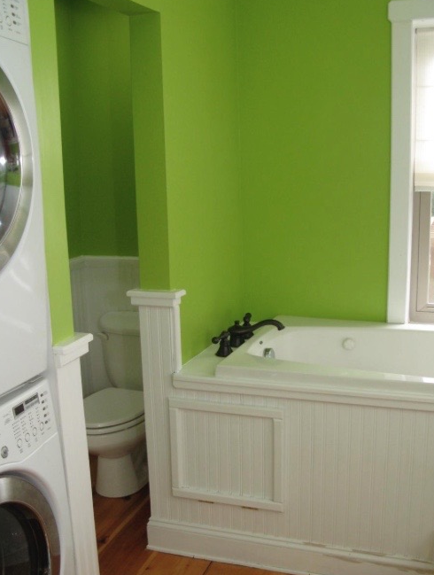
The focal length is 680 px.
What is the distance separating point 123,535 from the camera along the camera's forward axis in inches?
101

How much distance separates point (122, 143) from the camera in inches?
123

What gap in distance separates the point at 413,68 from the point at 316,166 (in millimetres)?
532

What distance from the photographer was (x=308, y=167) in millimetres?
2889

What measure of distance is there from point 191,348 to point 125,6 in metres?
1.18

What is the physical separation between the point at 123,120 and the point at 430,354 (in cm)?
169

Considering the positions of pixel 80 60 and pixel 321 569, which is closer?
pixel 321 569

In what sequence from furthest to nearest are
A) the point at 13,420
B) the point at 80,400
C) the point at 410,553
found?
the point at 410,553 → the point at 80,400 → the point at 13,420

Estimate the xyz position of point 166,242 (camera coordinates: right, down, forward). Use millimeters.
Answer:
(-171, -154, 2334)

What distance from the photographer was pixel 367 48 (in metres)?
2.72

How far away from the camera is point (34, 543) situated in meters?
1.64

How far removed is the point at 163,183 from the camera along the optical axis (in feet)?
7.55

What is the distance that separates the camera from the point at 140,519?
2.68 m

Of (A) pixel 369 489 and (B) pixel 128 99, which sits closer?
(A) pixel 369 489

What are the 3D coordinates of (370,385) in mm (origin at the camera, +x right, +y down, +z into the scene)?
(492, 315, 2162)

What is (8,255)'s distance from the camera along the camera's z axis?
1490mm

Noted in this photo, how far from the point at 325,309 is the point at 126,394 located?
37.6 inches

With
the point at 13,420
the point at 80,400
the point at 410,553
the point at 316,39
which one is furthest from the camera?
the point at 316,39

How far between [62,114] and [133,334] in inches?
41.8

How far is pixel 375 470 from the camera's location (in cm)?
218

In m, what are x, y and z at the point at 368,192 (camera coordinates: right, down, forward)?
(0.63, -0.39, 2.83)

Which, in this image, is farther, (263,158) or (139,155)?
(263,158)

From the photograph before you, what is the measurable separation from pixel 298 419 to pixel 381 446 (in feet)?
0.92
